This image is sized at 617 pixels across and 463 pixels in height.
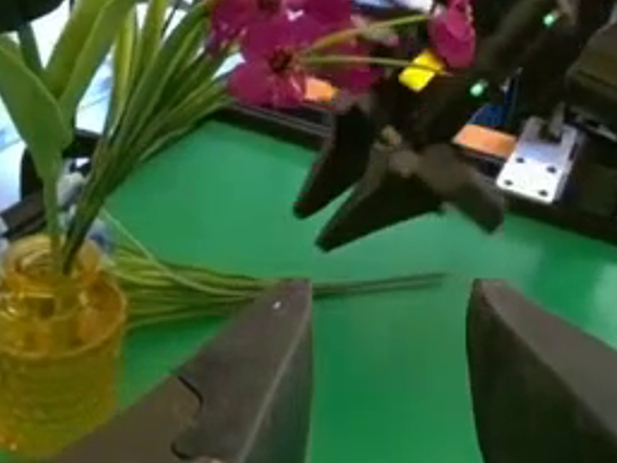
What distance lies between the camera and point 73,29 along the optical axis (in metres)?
0.25

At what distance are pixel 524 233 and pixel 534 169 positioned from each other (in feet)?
0.32

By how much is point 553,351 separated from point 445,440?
0.37m

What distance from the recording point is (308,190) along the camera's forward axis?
510 mm

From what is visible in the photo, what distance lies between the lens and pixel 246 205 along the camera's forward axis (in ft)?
2.04

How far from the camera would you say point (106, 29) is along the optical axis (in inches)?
9.90

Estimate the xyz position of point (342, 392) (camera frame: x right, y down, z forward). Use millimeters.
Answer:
(19, 92, 458)

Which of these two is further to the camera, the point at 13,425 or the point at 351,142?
the point at 351,142

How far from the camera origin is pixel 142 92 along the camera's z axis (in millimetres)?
298

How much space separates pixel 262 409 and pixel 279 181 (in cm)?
59.6

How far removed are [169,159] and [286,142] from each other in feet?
0.39

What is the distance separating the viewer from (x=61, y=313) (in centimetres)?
35.5

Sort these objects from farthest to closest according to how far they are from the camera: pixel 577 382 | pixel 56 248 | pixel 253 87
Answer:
pixel 56 248 > pixel 253 87 > pixel 577 382

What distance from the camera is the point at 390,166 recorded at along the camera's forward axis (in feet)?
1.51

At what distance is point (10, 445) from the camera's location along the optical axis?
0.38 m

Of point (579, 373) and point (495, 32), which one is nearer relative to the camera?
point (579, 373)

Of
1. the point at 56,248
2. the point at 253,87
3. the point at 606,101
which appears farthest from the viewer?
the point at 606,101

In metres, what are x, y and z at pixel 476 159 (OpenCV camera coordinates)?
(0.157, -0.068, 0.723)

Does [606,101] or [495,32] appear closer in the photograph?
[495,32]

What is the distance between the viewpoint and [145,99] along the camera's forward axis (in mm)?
301

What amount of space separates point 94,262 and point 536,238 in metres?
0.40

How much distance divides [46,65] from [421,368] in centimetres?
31.0

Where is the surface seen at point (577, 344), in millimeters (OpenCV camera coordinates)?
(28, 12, 83)
